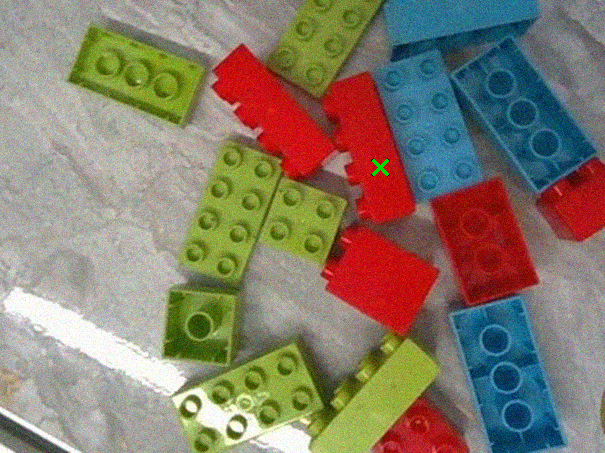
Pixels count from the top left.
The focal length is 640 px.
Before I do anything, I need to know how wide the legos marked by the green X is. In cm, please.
The legos marked by the green X measures 1.9 cm across.
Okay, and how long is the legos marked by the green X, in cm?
Taking its longest dimension, the legos marked by the green X measures about 6.4 cm.
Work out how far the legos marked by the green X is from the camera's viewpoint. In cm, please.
Looking through the camera, the legos marked by the green X is about 27.1 cm away.
